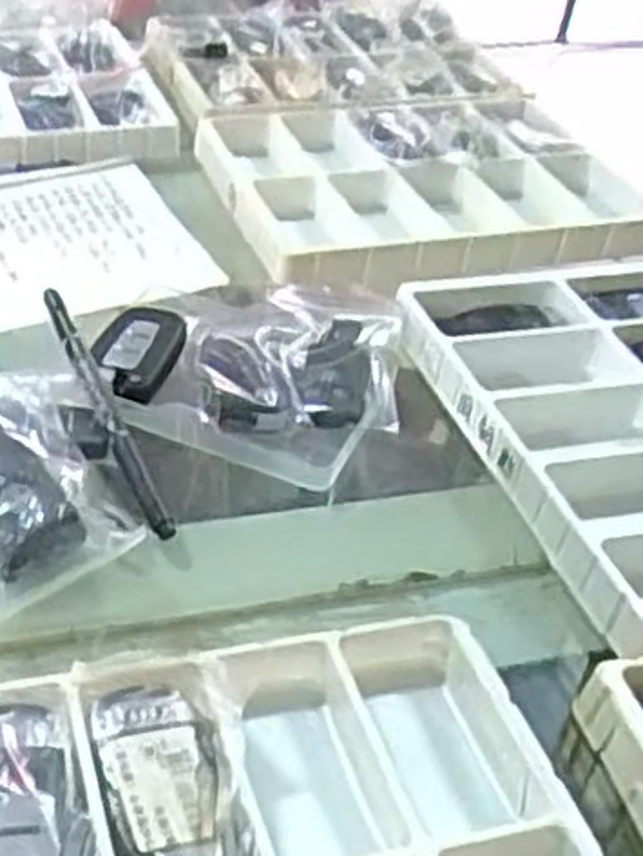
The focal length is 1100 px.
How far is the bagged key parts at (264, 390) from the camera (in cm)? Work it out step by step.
Edge pixels: (92, 355), (395, 402)
True span across the view ≈ 14.5 cm
Apparent span = √((395 - 92)² + (402 - 355)²) = 307 px
Depth = focal length · true span / apparent span = 1100 · 14.5 / 307 = 52.0 cm
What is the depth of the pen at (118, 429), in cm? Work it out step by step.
Edge pixels: (45, 289), (168, 540)
True span across the view ≈ 11.9 cm
Apparent span = √((168 - 45)² + (540 - 289)²) = 280 px
Depth = focal length · true span / apparent span = 1100 · 11.9 / 280 = 46.8 cm
